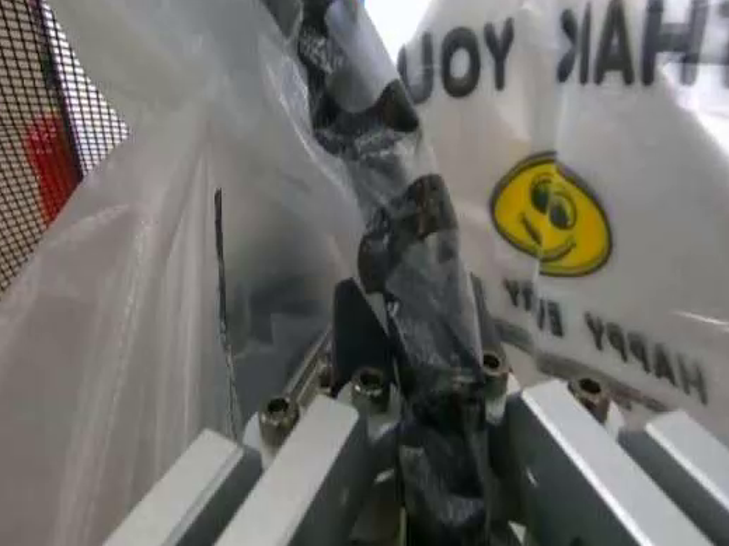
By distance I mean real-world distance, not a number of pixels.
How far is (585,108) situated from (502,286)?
0.372ft

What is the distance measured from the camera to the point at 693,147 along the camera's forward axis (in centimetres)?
22.1

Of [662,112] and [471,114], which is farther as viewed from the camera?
[471,114]

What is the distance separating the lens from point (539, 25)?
11.70 inches

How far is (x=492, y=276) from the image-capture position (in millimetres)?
349

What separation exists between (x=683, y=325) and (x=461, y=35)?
0.589 feet

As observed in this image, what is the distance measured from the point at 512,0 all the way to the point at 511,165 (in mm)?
82

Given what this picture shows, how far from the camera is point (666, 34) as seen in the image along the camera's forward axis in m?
0.223

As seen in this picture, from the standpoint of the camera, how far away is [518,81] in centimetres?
31.0

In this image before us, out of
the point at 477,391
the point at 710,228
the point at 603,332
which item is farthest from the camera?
the point at 603,332

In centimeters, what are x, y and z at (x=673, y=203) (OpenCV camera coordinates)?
(15.6, -2.6, 23.5)

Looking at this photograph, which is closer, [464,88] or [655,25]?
[655,25]

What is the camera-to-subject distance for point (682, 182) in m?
0.229

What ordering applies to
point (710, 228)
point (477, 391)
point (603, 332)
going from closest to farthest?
point (477, 391) → point (710, 228) → point (603, 332)

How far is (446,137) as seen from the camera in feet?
1.046

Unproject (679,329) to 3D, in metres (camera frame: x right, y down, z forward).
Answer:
(0.166, 0.022, 0.247)

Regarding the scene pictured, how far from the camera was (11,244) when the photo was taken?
0.731m

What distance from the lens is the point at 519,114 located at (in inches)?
12.42

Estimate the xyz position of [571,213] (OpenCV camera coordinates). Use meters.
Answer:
(0.131, -0.029, 0.294)

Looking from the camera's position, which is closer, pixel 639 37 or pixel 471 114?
pixel 639 37

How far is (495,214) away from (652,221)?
4.25 inches

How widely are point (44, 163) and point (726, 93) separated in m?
0.894

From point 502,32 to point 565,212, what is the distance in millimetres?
97
